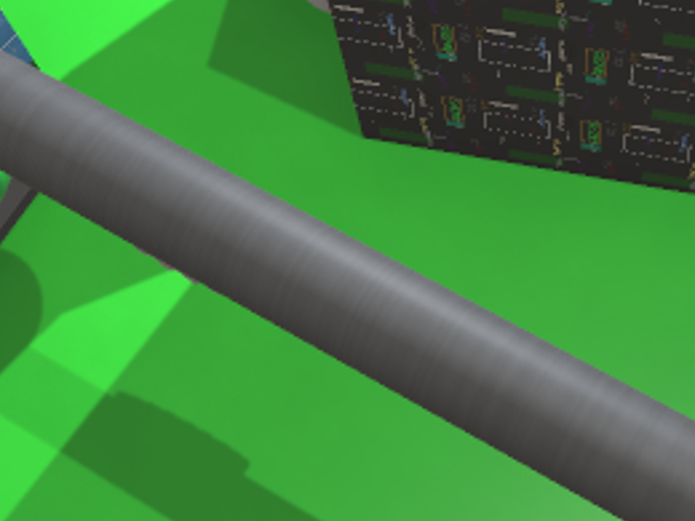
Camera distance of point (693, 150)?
Approx. 0.578m

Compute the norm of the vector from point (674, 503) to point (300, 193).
Approx. 0.377m

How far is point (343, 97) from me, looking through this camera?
Approx. 0.654m

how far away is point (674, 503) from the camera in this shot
Approx. 0.280m

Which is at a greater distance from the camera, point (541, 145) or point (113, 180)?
Point (541, 145)

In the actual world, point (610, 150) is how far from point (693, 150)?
Approx. 0.036m

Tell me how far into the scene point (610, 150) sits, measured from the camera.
Approx. 0.596m

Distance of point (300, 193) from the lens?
Approx. 0.639m

